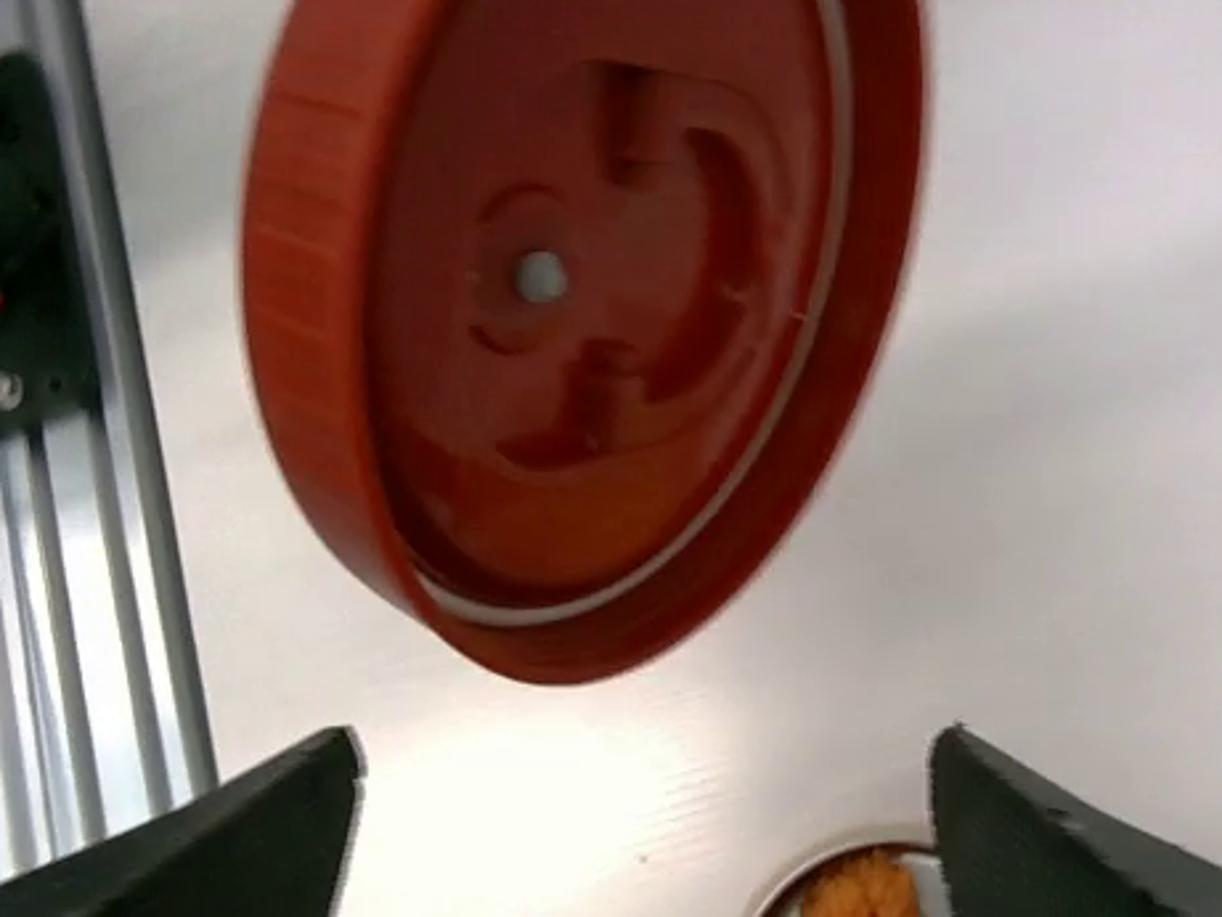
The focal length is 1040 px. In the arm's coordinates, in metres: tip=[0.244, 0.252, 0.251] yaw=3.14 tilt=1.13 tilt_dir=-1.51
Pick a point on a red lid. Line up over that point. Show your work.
Red lid: at (579, 213)
Where the gripper would land: (730, 824)
Gap right in the picture ≈ -0.005 m
Gap up in the picture ≈ 0.068 m
Picture right, in the arm's axes = (cos(yaw), sin(yaw)) = (cos(3.14), sin(3.14)) = (-1.000, 0.002)
Picture up, in the arm's axes = (-sin(yaw), cos(yaw)) = (-0.002, -1.000)
Move = gap right · picture right + gap up · picture up = -0.005 · (-1.000, 0.002) + 0.068 · (-0.002, -1.000) = (0.005, -0.068) m
Goal = tip + move = (0.244, 0.252) + (0.005, -0.068) = (0.249, 0.184) m
Length of the move = √(0.005² + (-0.068)²) = 0.068 m
Lined up before the move (within 0.02 m)? 0.068 ≥ 0.02, so no
